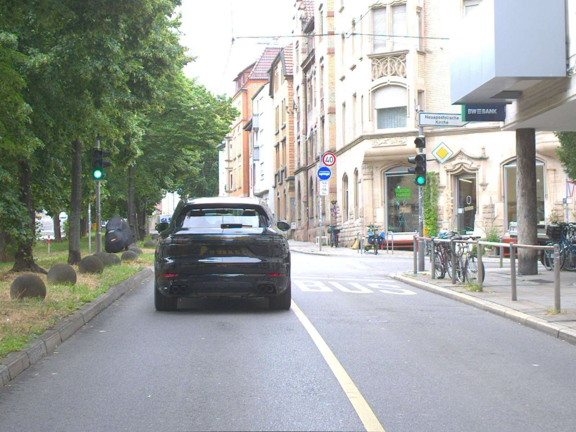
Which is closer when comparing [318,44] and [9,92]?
[9,92]

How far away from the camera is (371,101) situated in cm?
5417

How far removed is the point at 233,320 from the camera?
16402 millimetres

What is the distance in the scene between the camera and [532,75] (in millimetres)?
23057

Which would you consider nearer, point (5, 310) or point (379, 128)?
point (5, 310)

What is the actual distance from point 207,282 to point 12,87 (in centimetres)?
387

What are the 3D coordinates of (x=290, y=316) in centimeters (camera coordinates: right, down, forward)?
(3, 138, 1703)

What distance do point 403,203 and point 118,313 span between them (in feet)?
124

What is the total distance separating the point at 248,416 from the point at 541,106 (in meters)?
18.6

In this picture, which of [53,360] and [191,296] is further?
[191,296]

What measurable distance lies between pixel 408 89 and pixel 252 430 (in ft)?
147

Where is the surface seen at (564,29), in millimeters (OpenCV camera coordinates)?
(5171, -3462, 23130)

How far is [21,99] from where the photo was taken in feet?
55.5

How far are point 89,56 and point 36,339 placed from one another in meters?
10.2

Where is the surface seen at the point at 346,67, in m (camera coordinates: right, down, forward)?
(3.11, -7.82, 65.57)

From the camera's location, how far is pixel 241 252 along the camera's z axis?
660 inches

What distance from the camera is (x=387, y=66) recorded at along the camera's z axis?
173 feet

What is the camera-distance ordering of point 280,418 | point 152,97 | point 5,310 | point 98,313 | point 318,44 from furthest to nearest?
point 318,44, point 152,97, point 98,313, point 5,310, point 280,418

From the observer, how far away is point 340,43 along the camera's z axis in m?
65.6

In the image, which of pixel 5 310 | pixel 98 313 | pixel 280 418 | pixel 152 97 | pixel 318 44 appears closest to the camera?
pixel 280 418

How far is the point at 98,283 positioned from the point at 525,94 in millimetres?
11404

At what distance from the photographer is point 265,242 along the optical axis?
1682cm

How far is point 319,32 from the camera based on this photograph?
3043 inches
